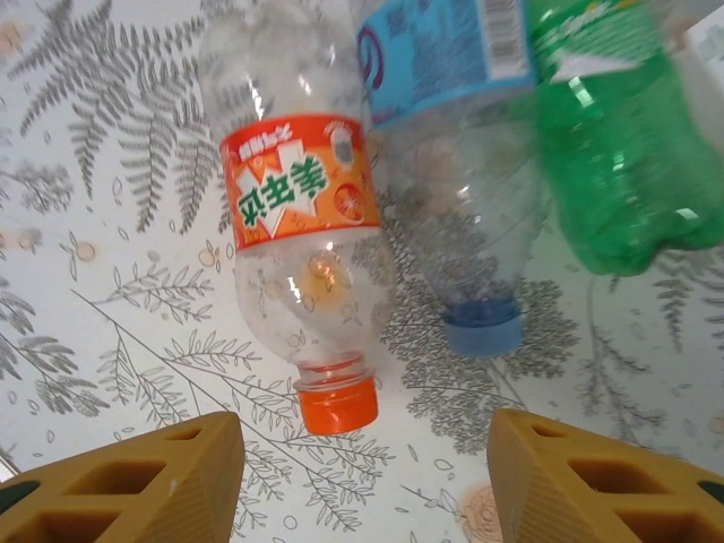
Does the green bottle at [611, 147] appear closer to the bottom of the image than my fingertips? no
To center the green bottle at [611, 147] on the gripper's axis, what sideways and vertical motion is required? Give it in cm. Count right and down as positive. +9.0, -4.1
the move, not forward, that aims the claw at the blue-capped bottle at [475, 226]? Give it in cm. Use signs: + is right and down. +4.1, -1.3
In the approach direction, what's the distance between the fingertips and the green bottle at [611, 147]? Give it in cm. 9.6
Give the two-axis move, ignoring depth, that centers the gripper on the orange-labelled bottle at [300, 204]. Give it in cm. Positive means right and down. -2.2, -2.5
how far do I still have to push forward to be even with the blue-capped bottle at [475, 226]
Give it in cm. 8.7
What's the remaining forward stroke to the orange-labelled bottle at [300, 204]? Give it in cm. 7.7
